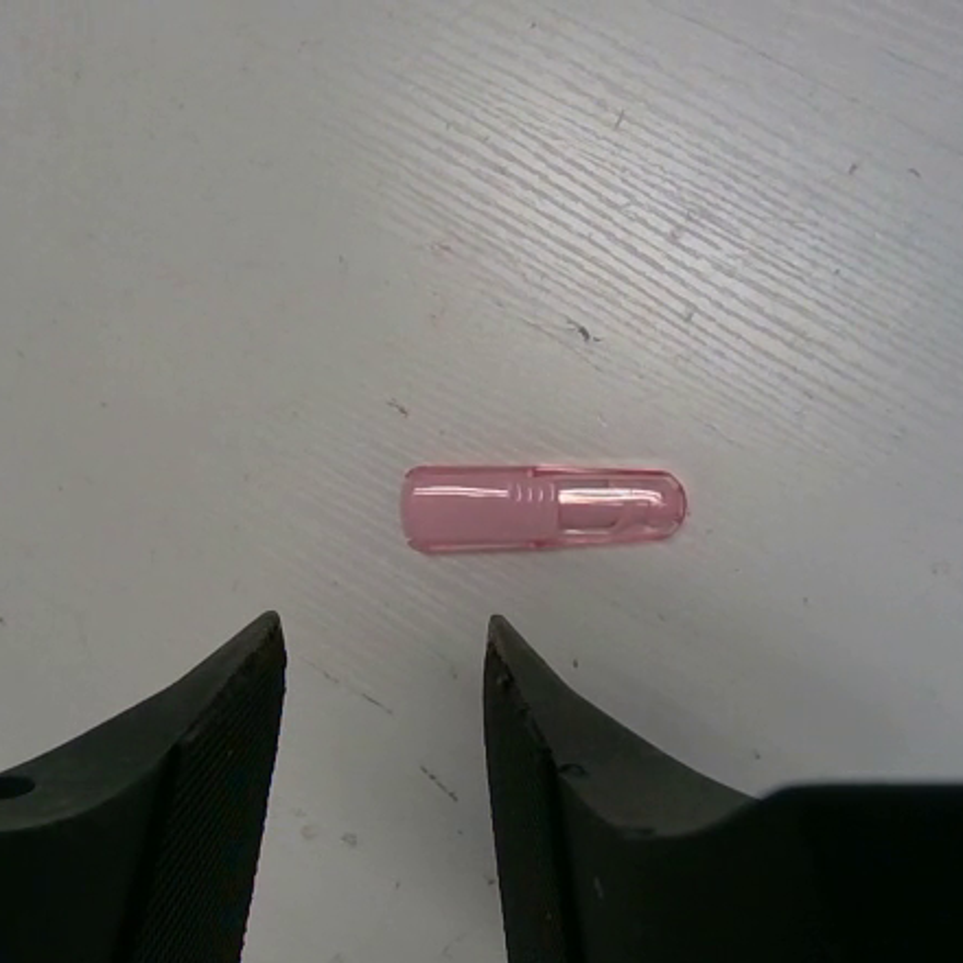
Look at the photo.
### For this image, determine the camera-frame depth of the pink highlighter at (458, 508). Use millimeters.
265 mm

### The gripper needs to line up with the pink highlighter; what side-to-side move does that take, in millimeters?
right by 18 mm

